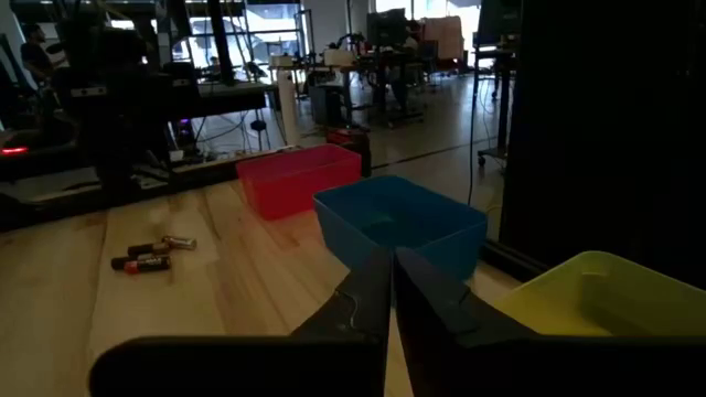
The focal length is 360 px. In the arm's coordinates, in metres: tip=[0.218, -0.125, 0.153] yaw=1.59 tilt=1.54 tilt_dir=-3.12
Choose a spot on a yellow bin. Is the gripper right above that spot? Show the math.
Yellow bin: pixel (599, 297)
Where the gripper would land: below the picture
Offset right in the picture ≈ 0.181 m
Offset up in the picture ≈ 0.150 m
Picture right, in the arm's axes = (cos(yaw), sin(yaw)) = (cos(1.59), sin(1.59)) = (-0.019, 1.000)
Picture up, in the arm's axes = (-sin(yaw), cos(yaw)) = (-1.000, -0.019)
Move = offset right · picture right + offset up · picture up = 0.181 · (-0.019, 1.000) + 0.150 · (-1.000, -0.019) = (-0.153, 0.178) m
Goal = tip + move = (0.218, -0.125) + (-0.153, 0.178) = (0.065, 0.053) m
Distance to move = √((-0.153)² + 0.178²) = 0.235 m
Lined up (within 0.02 m)? 0.235 ≥ 0.02, so no
